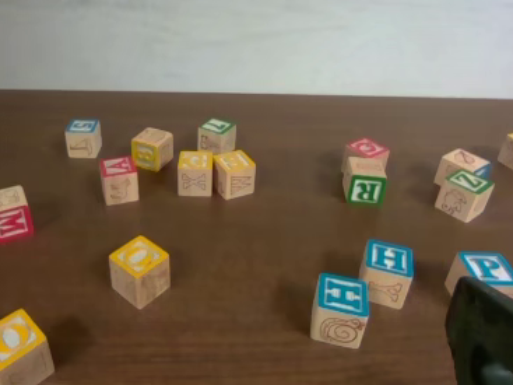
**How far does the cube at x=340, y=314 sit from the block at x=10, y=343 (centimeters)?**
Roughly 18.9 cm.

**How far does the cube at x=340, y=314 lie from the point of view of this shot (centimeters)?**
I'd say 26.9 cm.

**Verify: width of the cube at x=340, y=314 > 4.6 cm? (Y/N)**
N

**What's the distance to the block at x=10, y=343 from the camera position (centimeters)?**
Somewhere near 24.8 cm.

